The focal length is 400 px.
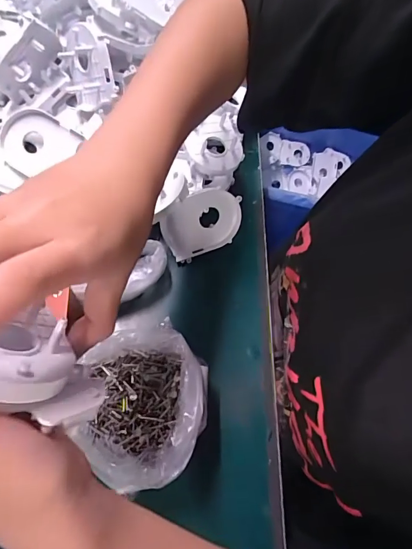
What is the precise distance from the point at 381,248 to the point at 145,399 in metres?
0.199

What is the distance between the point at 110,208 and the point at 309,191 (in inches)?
34.30

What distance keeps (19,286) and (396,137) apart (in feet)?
0.788

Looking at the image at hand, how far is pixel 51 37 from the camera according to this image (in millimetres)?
423

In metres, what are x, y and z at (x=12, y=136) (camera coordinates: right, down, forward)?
(-0.201, -0.143, 0.420)

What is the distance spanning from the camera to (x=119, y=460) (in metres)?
0.284

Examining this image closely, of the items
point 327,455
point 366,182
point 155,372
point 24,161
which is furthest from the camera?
point 24,161

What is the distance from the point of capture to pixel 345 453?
239 millimetres

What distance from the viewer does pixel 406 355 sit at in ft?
0.766

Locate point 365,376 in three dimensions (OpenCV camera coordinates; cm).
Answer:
(9.7, 6.2, 24.6)

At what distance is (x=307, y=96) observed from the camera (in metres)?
0.296

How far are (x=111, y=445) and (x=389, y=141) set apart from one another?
0.283m

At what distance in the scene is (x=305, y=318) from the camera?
286 mm

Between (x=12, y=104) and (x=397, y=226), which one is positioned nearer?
(x=397, y=226)

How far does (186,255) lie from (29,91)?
10.34 inches

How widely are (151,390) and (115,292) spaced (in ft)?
0.403

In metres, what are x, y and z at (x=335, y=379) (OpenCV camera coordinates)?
(0.083, 0.067, 0.258)

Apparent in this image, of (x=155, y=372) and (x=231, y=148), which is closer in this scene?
(x=155, y=372)

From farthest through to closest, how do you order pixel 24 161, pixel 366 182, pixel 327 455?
pixel 24 161, pixel 366 182, pixel 327 455

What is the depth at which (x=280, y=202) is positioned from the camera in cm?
66.9

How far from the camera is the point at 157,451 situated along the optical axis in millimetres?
288

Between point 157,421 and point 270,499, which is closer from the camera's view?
point 157,421

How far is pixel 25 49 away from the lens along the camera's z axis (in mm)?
417
